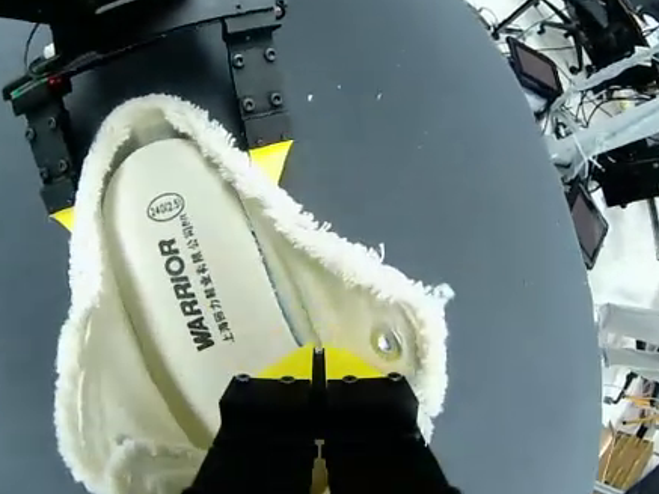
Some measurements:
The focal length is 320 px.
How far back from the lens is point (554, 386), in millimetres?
206 mm.

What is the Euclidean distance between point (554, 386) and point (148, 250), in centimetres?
30.9 cm.

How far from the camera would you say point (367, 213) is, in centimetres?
17.1 cm.

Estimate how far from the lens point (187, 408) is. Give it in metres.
0.120 m.

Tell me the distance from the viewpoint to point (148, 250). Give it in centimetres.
12.0 cm.

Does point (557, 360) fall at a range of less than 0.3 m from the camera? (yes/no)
Yes.

